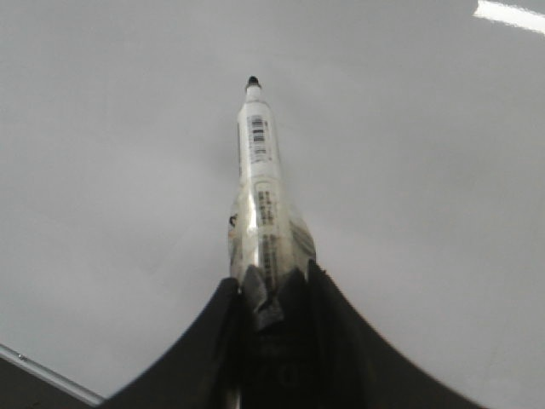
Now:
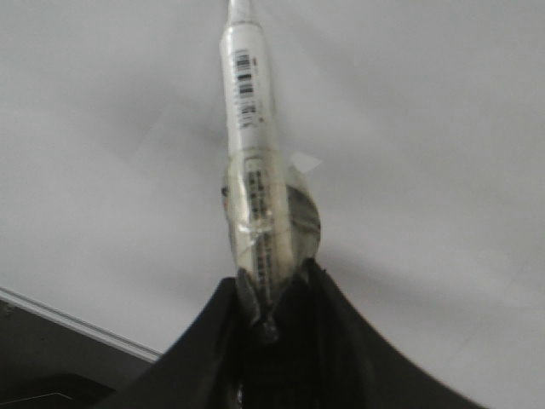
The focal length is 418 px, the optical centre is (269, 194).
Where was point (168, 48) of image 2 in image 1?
hidden
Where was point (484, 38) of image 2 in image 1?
[439, 199]
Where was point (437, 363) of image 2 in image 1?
out of view
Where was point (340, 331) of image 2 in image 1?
on the gripper
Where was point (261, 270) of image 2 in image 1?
moved
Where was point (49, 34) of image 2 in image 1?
[170, 183]
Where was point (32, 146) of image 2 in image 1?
[134, 254]
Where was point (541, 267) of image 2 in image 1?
[501, 351]
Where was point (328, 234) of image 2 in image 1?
hidden
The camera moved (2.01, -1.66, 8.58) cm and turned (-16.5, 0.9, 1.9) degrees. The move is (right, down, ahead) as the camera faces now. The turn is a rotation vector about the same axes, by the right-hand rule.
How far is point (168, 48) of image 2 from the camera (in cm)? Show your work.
Match in image 1: hidden, so can't triangulate
Depth ≈ 16.1 cm
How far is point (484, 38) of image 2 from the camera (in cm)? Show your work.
Match in image 1: (439, 199)
Lens distortion: small
Corrected for the turn = (439, 199) rotated by (16.5, -0.9, -1.9) degrees = (436, 70)
Shift in x = 436 − 484 = -48 px
Pixels from centre = 436 − 269 = 167 px
Depth = (focal length × move right − pixels from centre × move ahead) / shift = (418 × 2.01 − 167 × 8.58) / (-48) = (840.18 − 1432.86) / (-48) = -592.68 / (-48) = 12.3 cm
